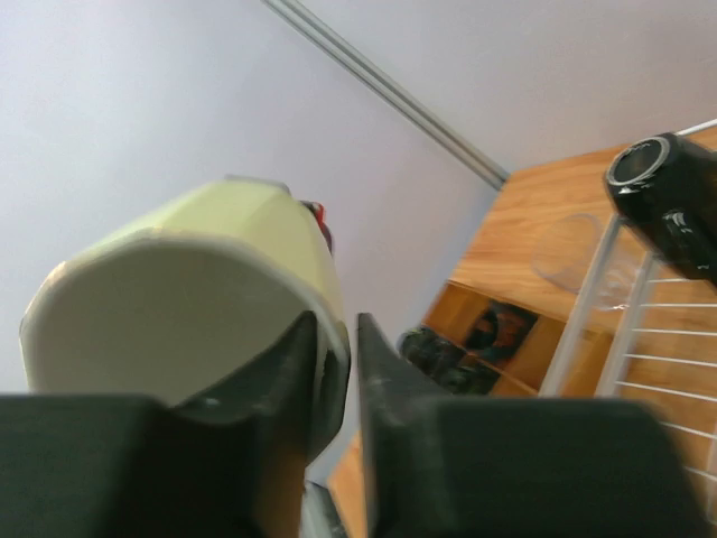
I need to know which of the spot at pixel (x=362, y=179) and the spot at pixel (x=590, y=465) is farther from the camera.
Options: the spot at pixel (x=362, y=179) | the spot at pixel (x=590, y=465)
the spot at pixel (x=362, y=179)
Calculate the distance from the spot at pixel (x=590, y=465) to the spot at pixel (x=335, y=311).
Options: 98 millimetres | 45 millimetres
98 millimetres
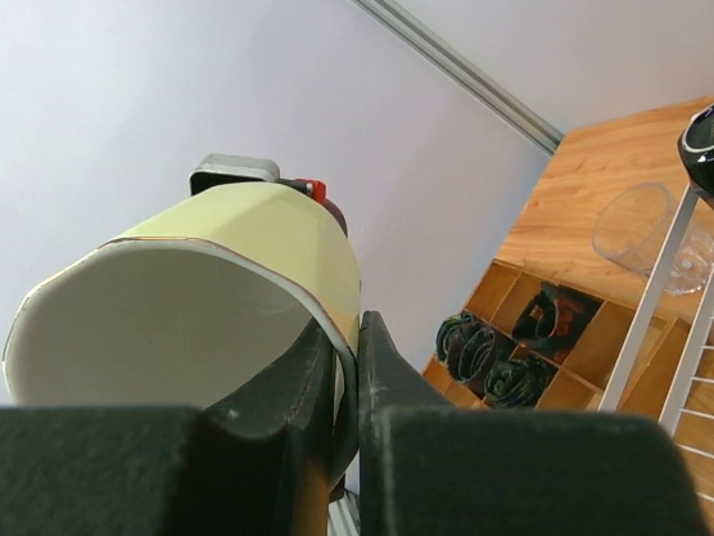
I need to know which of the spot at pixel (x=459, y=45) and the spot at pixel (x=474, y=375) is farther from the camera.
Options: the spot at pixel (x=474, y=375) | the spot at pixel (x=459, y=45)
the spot at pixel (x=459, y=45)
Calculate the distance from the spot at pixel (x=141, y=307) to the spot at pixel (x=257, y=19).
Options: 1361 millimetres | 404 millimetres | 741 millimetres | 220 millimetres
741 millimetres
